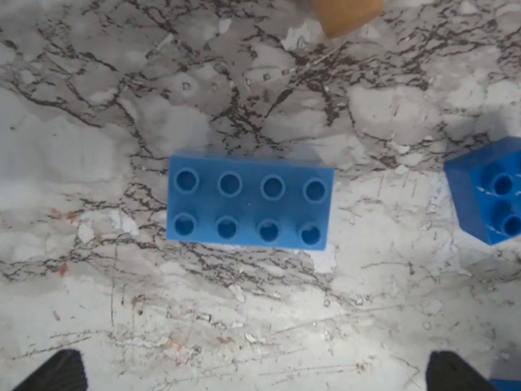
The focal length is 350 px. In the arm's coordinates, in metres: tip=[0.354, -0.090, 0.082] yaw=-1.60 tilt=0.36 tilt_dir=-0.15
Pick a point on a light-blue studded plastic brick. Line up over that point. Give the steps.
Light-blue studded plastic brick: at (240, 202)
Where the gripper would land: (243, 264)
Error right in the image ≈ -0.002 m
Error up in the image ≈ 0.031 m
Image right, in the arm's axes = (cos(yaw), sin(yaw)) = (cos(-1.60), sin(-1.60)) = (-0.029, -1.000)
Image up, in the arm's axes = (-sin(yaw), cos(yaw)) = (1.000, -0.029)
Move = error right · image right + error up · image up = -0.002 · (-0.029, -1.000) + 0.031 · (1.000, -0.029) = (0.031, 0.001) m
Target = tip + move = (0.354, -0.090) + (0.031, 0.001) = (0.385, -0.089) m
Distance to move = √(0.031² + 0.001²) = 0.031 m
Lined up to begin with (within 0.02 m)? 0.031 ≥ 0.02, so no
